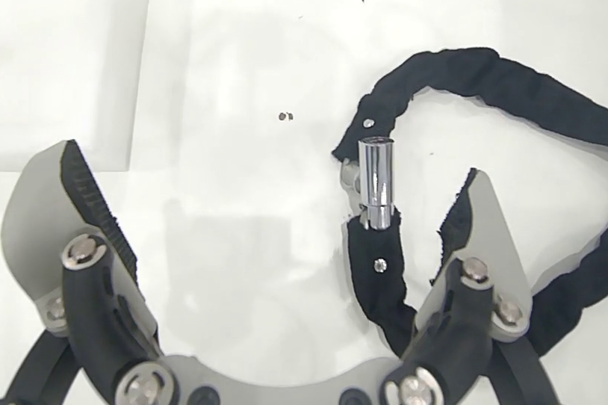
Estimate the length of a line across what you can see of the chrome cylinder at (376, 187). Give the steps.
True span ≈ 5.0 cm
Endpoints: (376, 137), (376, 229)
Span in pixels = 229 - 137 = 92 px
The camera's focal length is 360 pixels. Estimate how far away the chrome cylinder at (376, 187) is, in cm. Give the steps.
Depth = focal length * true span / span in pixels = 360 * 5.0 / 92 = 19.6 cm
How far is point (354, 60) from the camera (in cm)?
24.6
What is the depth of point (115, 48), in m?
0.22
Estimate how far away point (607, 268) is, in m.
0.19
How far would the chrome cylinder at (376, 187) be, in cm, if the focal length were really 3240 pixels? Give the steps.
Depth = focal length * true span / span in pixels = 3240 * 5.0 / 92 = 176.1 cm
